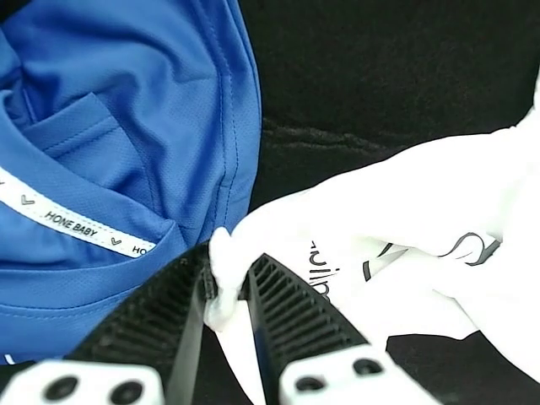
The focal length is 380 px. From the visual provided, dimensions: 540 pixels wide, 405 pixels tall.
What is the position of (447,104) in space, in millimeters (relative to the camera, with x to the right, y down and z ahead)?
(89, -44, 183)

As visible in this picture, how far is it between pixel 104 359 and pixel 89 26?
143mm

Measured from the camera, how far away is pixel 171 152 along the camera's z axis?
18.2 cm

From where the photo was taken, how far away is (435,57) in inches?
6.96

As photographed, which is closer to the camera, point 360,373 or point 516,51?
point 360,373

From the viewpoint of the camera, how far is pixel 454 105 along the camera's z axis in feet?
0.60

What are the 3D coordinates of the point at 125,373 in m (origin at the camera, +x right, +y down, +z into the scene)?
(-0.025, 0.033, 0.072)

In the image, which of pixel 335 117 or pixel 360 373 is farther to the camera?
pixel 335 117

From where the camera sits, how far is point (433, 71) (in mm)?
179

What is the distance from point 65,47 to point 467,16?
0.586 ft

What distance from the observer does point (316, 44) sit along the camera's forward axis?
7.00 inches

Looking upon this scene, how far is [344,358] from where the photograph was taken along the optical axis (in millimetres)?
78

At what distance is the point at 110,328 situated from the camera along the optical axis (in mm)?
89

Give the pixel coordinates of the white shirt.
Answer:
(404,203)

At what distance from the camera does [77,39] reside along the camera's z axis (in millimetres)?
170

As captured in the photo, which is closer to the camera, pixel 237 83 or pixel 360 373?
pixel 360 373

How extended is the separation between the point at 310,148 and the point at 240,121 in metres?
0.04

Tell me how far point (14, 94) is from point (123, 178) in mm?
59
